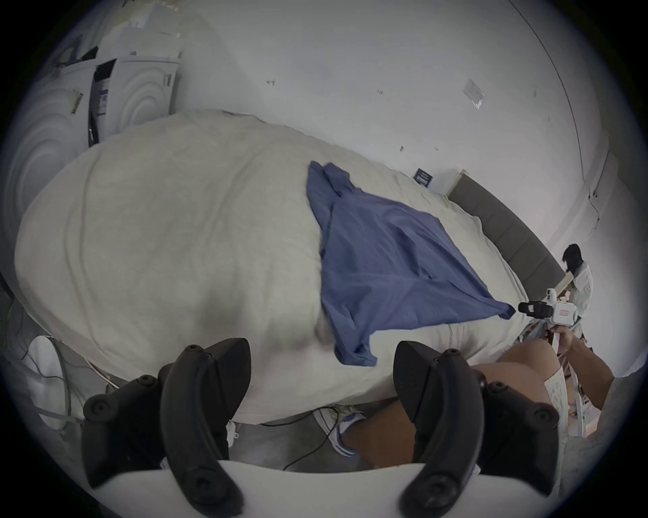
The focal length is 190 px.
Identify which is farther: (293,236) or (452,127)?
(452,127)

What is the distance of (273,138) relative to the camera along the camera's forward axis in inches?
24.04

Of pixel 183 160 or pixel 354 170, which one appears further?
pixel 354 170

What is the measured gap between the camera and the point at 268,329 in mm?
184

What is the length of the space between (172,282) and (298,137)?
882mm

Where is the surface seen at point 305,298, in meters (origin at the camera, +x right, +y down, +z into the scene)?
(-0.022, 0.046, 0.221)

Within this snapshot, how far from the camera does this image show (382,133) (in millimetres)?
1075

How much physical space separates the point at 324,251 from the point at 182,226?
203 mm

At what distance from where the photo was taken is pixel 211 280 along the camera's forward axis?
18.4 centimetres

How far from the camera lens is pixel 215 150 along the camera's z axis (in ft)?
1.227

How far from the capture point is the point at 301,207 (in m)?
0.340

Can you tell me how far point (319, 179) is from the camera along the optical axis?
17.53 inches

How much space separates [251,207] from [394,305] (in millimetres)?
264

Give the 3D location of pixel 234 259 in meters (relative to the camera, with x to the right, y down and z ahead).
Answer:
(-0.107, 0.000, 0.212)

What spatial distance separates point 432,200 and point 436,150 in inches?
22.75

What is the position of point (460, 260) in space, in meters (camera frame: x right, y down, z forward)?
(0.398, 0.002, 0.472)

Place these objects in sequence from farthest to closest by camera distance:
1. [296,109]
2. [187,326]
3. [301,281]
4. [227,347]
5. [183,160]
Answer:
[296,109], [183,160], [301,281], [187,326], [227,347]

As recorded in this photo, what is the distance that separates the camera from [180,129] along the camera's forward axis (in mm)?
413

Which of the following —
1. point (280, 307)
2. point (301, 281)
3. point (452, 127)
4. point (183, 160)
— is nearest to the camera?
point (280, 307)

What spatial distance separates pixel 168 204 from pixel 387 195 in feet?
2.038

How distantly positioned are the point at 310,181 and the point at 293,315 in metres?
0.325

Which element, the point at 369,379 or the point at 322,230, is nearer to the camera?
the point at 369,379

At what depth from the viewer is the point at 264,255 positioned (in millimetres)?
235
